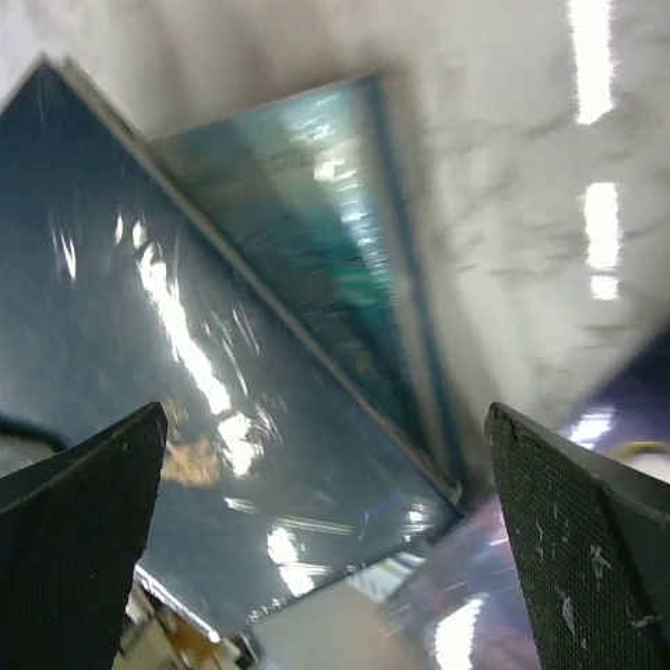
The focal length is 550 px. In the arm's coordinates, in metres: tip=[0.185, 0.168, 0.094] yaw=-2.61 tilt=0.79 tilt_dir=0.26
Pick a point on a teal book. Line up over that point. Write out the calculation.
Teal book: pixel (320, 239)
Where the gripper would land: (491, 285)
Error right in the image ~ -0.056 m
Error up in the image ~ 0.010 m
Image right, in the arm's axes = (cos(yaw), sin(yaw)) = (cos(-2.61), sin(-2.61)) = (-0.862, -0.507)
Image up, in the arm's axes = (-sin(yaw), cos(yaw)) = (0.507, -0.862)
Move = error right * image right + error up * image up = -0.056 * (-0.862, -0.507) + 0.010 * (0.507, -0.862) = (0.053, 0.020) m
Goal = tip + move = (0.185, 0.168) + (0.053, 0.020) = (0.238, 0.188) m
Distance to move = sqrt(0.053**2 + 0.020**2) = 0.057 m
Lined up to begin with (within 0.02 m)? 0.057 >= 0.02, so no
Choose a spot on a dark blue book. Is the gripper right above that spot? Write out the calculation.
Dark blue book: pixel (166, 391)
Where the gripper would land: (491, 285)
Error right in the image ~ -0.079 m
Error up in the image ~ -0.039 m
Image right, in the arm's axes = (cos(yaw), sin(yaw)) = (cos(-2.61), sin(-2.61)) = (-0.862, -0.507)
Image up, in the arm's axes = (-sin(yaw), cos(yaw)) = (0.507, -0.862)
Move = error right * image right + error up * image up = -0.079 * (-0.862, -0.507) + (-0.039) * (0.507, -0.862) = (0.048, 0.074) m
Goal = tip + move = (0.185, 0.168) + (0.048, 0.074) = (0.233, 0.242) m
Distance to move = sqrt(0.048**2 + 0.074**2) = 0.088 m
Lined up (within 0.02 m)? 0.088 >= 0.02, so no
